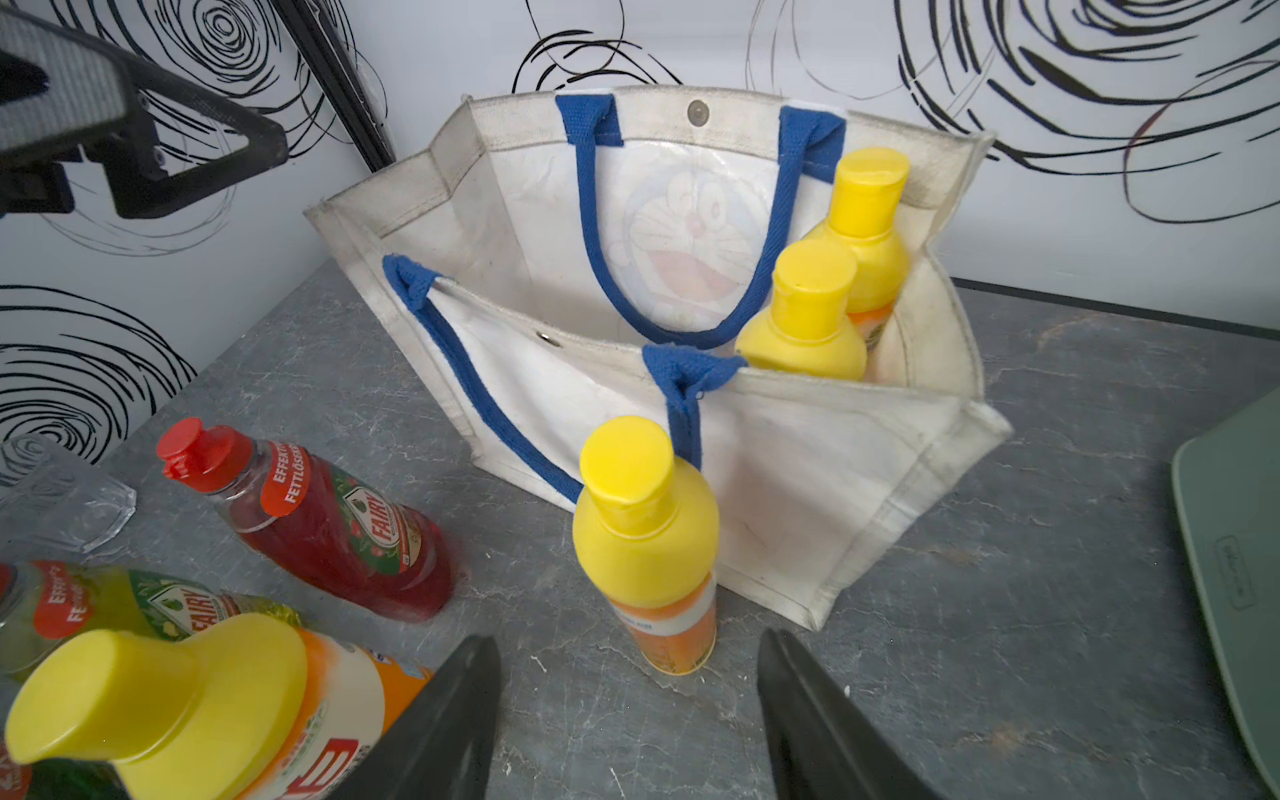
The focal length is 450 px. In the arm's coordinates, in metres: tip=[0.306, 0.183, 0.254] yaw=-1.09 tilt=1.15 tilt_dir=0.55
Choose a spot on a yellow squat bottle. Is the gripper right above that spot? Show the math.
Yellow squat bottle: at (647, 518)
Spot straight below the gripper: (687, 740)
Offset right in the image ≈ 0.002 m
Offset up in the image ≈ 0.036 m
Image right, in the arm's axes = (cos(yaw), sin(yaw)) = (cos(-1.09), sin(-1.09)) = (0.462, -0.887)
Image up, in the arm's axes = (-sin(yaw), cos(yaw)) = (0.887, 0.462)
Move = offset right · image right + offset up · image up = 0.002 · (0.462, -0.887) + 0.036 · (0.887, 0.462) = (0.033, 0.015) m
New position = tip + move = (0.306, 0.183) + (0.033, 0.015) = (0.339, 0.198) m
Length of the move = √(0.033² + 0.015²) = 0.036 m
Lined up (within 0.02 m)? 0.036 ≥ 0.02, so no
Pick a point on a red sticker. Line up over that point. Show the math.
Red sticker: at (287, 485)
Spot straight below the gripper: (687, 740)
Offset right in the image ≈ -0.199 m
Offset up in the image ≈ 0.095 m
Image right, in the arm's axes = (cos(yaw), sin(yaw)) = (cos(-1.09), sin(-1.09)) = (0.462, -0.887)
Image up, in the arm's axes = (-sin(yaw), cos(yaw)) = (0.887, 0.462)
Move = offset right · image right + offset up · image up = -0.199 · (0.462, -0.887) + 0.095 · (0.887, 0.462) = (-0.008, 0.220) m
New position = tip + move = (0.306, 0.183) + (-0.008, 0.220) = (0.298, 0.403) m
Length of the move = √((-0.008)² + 0.220²) = 0.220 m
Lined up to begin with (within 0.02 m)? 0.220 ≥ 0.02, so no
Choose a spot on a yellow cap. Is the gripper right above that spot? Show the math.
Yellow cap: at (873, 171)
Spot straight below the gripper: (687, 740)
Offset right in the image ≈ 0.100 m
Offset up in the image ≈ 0.163 m
Image right, in the arm's axes = (cos(yaw), sin(yaw)) = (cos(-1.09), sin(-1.09)) = (0.462, -0.887)
Image up, in the arm's axes = (-sin(yaw), cos(yaw)) = (0.887, 0.462)
Move = offset right · image right + offset up · image up = 0.100 · (0.462, -0.887) + 0.163 · (0.887, 0.462) = (0.191, -0.013) m
New position = tip + move = (0.306, 0.183) + (0.191, -0.013) = (0.497, 0.170) m
Length of the move = √(0.191² + (-0.013)²) = 0.191 m
Lined up (within 0.02 m)? 0.191 ≥ 0.02, so no
